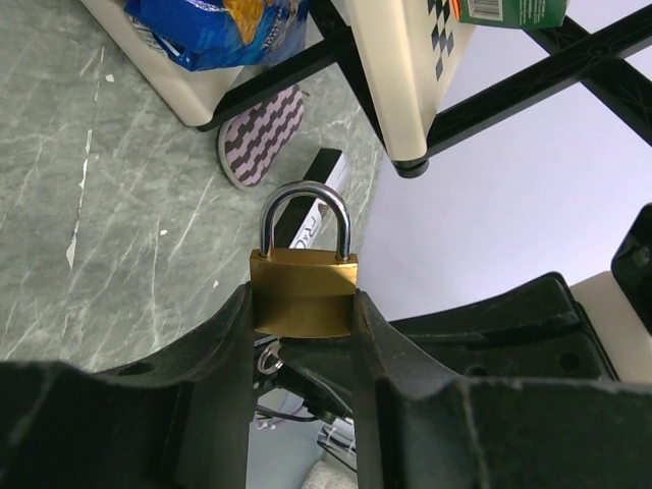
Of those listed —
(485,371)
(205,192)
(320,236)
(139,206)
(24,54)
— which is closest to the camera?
(485,371)

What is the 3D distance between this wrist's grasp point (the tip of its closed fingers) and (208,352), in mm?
68

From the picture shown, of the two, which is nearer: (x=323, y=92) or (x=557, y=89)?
(x=557, y=89)

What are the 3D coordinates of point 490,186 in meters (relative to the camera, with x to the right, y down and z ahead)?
(0.318, -0.115, 0.762)

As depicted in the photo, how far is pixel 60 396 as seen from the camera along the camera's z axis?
1.51 inches

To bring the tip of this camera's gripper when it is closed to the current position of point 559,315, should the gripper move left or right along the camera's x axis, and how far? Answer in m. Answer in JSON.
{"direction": "right", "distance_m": 0.101}

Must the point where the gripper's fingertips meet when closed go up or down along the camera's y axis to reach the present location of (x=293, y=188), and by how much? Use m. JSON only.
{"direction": "up", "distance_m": 0.036}

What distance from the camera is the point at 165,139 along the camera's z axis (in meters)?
0.362

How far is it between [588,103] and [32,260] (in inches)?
32.32

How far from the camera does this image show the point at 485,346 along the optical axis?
0.165 meters

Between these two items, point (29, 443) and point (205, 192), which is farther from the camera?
point (205, 192)

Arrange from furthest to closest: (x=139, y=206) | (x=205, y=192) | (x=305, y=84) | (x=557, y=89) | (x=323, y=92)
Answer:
1. (x=323, y=92)
2. (x=305, y=84)
3. (x=205, y=192)
4. (x=139, y=206)
5. (x=557, y=89)

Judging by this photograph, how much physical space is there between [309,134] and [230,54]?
0.916 ft

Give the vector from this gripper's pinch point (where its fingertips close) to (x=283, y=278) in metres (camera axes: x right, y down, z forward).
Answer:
(-0.008, -0.007, -0.015)

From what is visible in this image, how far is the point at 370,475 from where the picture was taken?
0.083 meters

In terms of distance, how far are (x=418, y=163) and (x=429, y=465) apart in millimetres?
266

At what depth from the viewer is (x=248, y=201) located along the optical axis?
1.595 feet

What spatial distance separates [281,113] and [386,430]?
17.66 inches

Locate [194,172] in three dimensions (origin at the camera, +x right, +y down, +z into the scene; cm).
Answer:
(-13.2, -7.5, 40.2)

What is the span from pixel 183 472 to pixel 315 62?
363 millimetres

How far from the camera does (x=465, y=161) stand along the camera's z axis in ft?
2.566

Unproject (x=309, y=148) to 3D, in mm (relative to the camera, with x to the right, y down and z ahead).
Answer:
(-22, -141, 571)

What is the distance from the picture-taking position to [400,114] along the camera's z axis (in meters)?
0.247

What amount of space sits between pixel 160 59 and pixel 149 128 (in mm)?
59

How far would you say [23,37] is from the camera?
253mm

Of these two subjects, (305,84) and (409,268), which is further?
(409,268)

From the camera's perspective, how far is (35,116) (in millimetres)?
269
